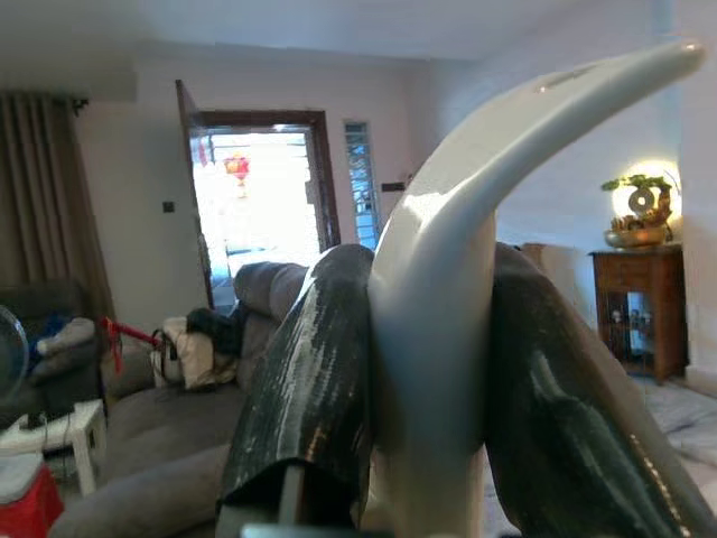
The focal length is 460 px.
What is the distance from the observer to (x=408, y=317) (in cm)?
6.6

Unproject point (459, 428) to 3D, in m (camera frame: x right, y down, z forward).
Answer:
(0.016, 0.027, 0.073)

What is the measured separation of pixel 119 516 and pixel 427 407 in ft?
3.462

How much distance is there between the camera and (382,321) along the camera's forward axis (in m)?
0.069

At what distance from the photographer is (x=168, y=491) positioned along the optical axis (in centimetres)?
92.4

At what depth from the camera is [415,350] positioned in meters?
0.068

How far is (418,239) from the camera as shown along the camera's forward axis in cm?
6.4

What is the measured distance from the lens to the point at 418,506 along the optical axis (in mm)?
79

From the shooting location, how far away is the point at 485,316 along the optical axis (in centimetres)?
6.8

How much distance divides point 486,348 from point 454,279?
0.045 feet

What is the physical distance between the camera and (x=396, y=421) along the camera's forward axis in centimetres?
7.4

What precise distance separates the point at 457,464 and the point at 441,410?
1.3 cm

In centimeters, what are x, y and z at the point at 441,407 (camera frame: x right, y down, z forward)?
(1.3, 2.3, 7.1)

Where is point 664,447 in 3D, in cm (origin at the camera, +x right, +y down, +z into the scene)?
(4.6, 2.8, 6.8)

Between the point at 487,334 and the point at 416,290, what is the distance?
0.014 m

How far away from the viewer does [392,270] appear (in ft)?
0.222

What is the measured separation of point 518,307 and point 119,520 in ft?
3.498
